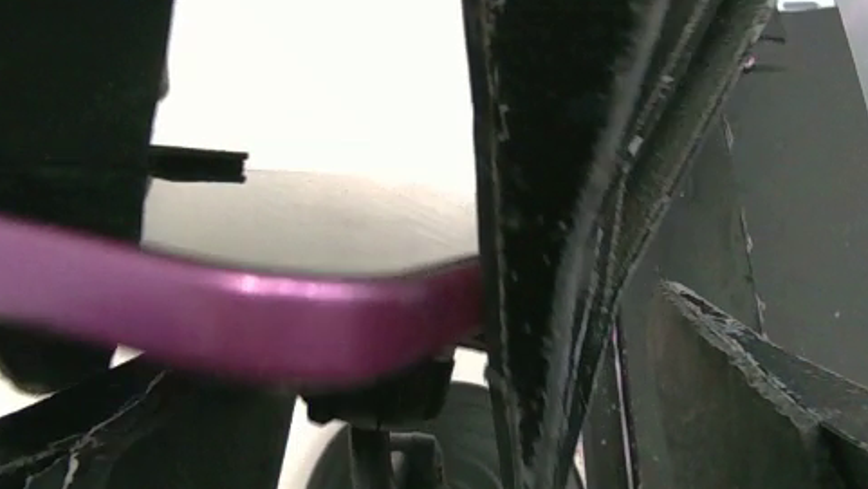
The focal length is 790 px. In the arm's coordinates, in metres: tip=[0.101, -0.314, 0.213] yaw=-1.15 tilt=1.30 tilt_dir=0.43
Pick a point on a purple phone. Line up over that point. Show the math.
Purple phone: at (293, 278)
Spot straight below the gripper: (500, 438)
Error right in the picture ≈ -0.009 m
Error up in the picture ≈ -0.025 m, after correcting for the viewing angle (in raw pixels, the point is above the landing spot)
Picture right, in the arm's axes = (cos(yaw), sin(yaw)) = (cos(-1.15), sin(-1.15)) = (0.408, -0.913)
Picture up, in the arm's axes = (-sin(yaw), cos(yaw)) = (0.913, 0.408)
Move = error right × picture right + error up × picture up = -0.009 × (0.408, -0.913) + (-0.025) × (0.913, 0.408) = (-0.026, -0.002) m
New position = tip + move = (0.101, -0.314) + (-0.026, -0.002) = (0.075, -0.316) m
Distance to move = √((-0.026)² + (-0.002)²) = 0.026 m
Lined up before the move (within 0.02 m)? 0.026 ≥ 0.02, so no
